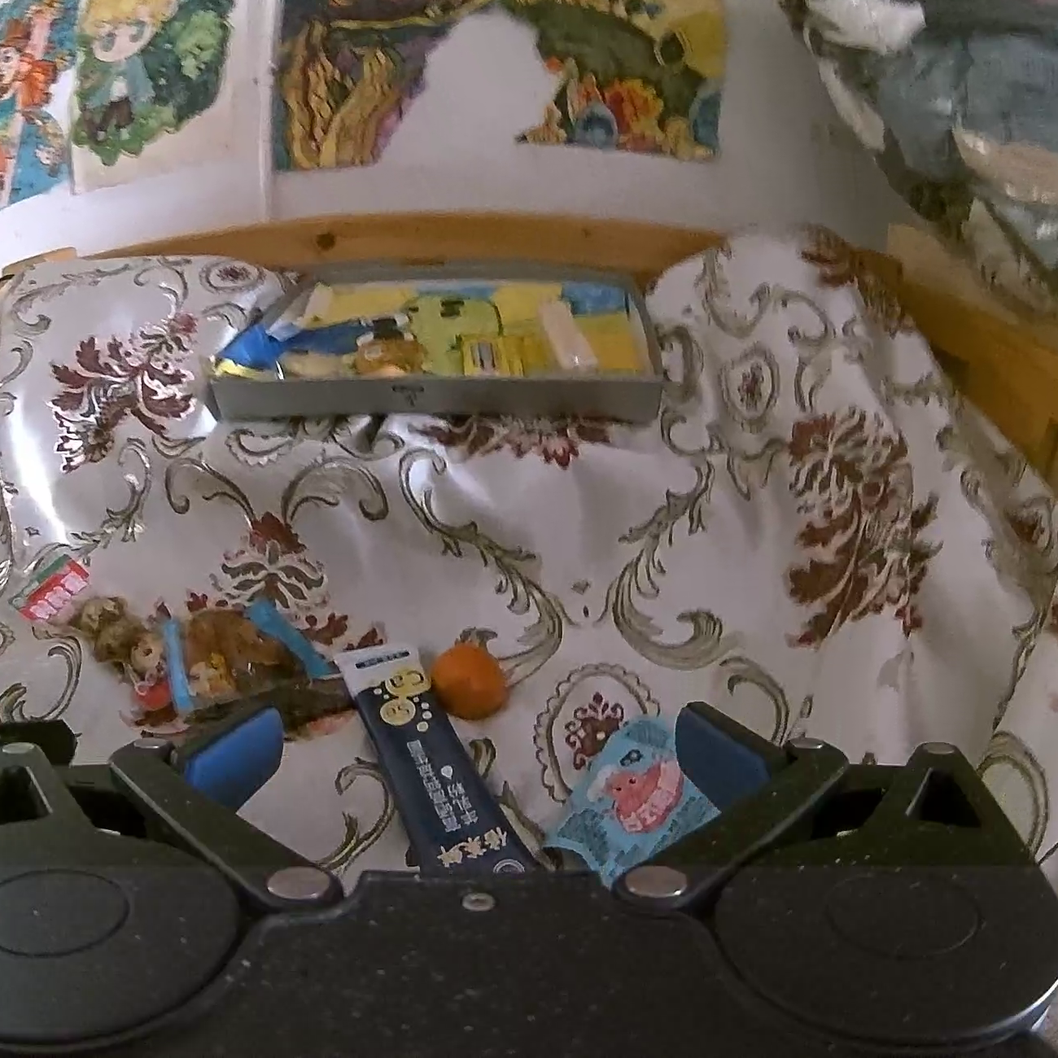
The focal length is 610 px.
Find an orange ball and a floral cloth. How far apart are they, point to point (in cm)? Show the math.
Orange ball: at (469, 681), depth ≈ 29.2 cm
Floral cloth: at (818, 548), depth ≈ 30.7 cm
Gap across the image ≈ 20.7 cm
Depth gap = 30.7 − 29.2 = 1.5 cm
Straight-line distance = √(gap across the image² + depth gap²) = √(20.7² + 1.5²) = 20.8 cm
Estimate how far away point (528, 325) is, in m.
0.55
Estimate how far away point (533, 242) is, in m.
0.59
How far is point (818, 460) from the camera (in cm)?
33.3
